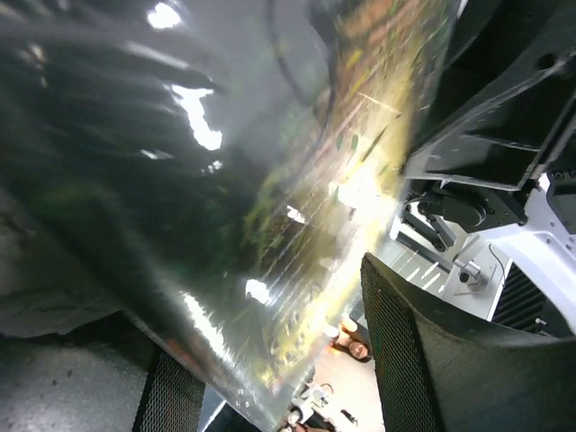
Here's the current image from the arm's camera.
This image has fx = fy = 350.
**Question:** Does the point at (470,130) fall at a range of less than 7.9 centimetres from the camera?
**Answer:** Nope.

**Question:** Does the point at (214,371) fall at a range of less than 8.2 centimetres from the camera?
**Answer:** Nope.

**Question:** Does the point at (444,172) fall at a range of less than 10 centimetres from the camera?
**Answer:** Nope.

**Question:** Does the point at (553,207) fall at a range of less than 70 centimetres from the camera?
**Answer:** Yep.

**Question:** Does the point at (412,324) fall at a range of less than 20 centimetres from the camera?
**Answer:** Yep.

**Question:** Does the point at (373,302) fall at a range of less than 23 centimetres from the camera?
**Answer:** Yep.

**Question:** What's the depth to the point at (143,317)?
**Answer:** Around 7.6 centimetres.

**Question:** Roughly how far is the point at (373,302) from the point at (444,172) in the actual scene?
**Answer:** Around 9.5 centimetres.

